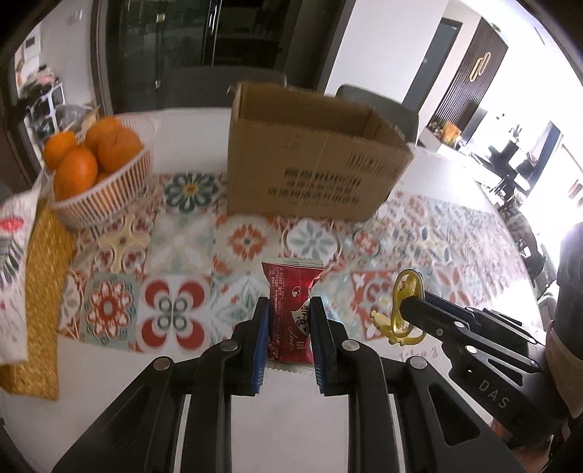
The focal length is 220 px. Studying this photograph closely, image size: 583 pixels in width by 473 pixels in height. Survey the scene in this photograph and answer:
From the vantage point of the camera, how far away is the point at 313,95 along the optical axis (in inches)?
11.54

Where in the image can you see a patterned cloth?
(11, 277)

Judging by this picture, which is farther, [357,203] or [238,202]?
[357,203]

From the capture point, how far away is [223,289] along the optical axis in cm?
25.6

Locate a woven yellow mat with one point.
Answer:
(44,277)

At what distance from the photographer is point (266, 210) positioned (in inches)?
12.36

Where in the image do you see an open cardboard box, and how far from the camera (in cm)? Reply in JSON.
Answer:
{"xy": [313, 156], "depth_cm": 23.8}

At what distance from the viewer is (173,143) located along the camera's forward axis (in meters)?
0.39

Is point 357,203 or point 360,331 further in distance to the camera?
point 357,203

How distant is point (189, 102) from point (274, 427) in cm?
71.3

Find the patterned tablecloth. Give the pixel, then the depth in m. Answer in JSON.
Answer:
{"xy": [175, 240], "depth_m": 0.275}

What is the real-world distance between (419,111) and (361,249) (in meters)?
3.07

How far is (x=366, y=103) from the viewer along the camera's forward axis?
0.60 meters

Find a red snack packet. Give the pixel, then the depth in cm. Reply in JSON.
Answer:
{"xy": [292, 291], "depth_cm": 11.4}

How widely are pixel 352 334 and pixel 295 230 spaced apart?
16.5 cm

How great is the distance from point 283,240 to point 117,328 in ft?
0.82

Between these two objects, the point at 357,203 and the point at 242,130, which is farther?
the point at 357,203

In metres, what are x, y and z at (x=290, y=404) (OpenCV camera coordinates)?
(0.002, 0.170, 0.198)

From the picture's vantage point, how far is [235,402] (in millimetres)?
188

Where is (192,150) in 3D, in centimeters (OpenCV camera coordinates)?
(-19.0, -19.2, 38.4)

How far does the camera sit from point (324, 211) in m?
0.33

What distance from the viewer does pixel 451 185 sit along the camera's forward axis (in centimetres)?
57.2

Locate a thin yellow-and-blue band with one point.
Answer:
(396, 300)
